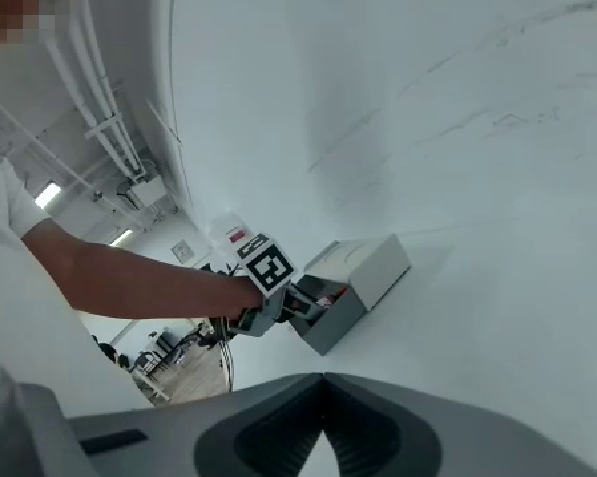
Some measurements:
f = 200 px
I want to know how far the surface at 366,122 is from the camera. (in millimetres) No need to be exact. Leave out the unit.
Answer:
422
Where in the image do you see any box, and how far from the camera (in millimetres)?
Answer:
362,277, 328mm
